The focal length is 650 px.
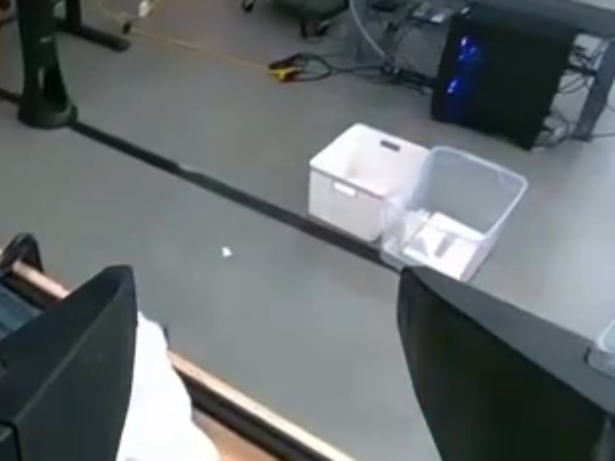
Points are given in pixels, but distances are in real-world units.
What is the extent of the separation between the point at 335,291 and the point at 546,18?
1.681 metres

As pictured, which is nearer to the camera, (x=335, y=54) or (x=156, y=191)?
(x=156, y=191)

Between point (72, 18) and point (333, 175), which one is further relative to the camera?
point (72, 18)

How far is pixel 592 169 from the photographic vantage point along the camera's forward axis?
304.5cm

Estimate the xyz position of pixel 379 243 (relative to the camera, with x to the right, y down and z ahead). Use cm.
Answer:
(24.6, 4.2, 238.7)

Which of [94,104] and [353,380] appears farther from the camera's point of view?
[94,104]

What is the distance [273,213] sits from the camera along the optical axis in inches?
98.18

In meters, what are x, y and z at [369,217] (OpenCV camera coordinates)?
(0.209, -0.050, 2.351)

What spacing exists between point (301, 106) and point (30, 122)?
1.293 metres

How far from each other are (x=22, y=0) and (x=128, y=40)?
1.127 metres

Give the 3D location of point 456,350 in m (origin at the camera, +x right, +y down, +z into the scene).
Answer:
(0.019, 0.016, 0.091)

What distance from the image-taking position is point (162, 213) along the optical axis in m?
2.405

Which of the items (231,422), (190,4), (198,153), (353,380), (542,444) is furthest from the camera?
(190,4)

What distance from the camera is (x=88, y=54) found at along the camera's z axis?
133.21 inches

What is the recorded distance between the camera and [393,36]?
12.136 feet

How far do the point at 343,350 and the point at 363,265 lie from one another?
1.325 ft

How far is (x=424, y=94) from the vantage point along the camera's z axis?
3449mm

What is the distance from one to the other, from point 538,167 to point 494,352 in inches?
121.92

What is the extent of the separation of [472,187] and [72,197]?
149.6 cm

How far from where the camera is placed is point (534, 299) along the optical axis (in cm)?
232.6

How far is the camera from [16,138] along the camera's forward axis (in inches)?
104.83

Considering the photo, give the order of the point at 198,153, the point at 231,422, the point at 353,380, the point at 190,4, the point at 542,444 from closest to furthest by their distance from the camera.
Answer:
the point at 542,444 < the point at 231,422 < the point at 353,380 < the point at 198,153 < the point at 190,4

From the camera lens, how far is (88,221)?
7.559 ft
